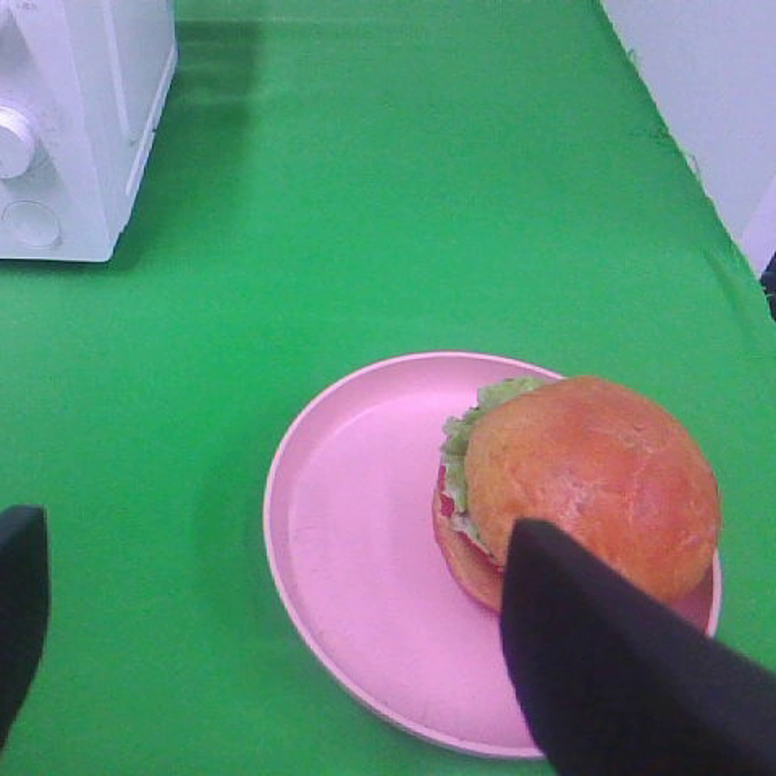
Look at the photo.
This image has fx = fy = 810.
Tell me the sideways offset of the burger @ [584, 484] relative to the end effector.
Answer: Right: 11.9 cm.
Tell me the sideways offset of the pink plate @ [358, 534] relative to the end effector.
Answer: Right: 4.1 cm.
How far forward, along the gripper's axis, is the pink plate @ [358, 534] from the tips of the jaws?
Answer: 23.6 cm.
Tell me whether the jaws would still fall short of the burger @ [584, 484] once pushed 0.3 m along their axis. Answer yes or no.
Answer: No.
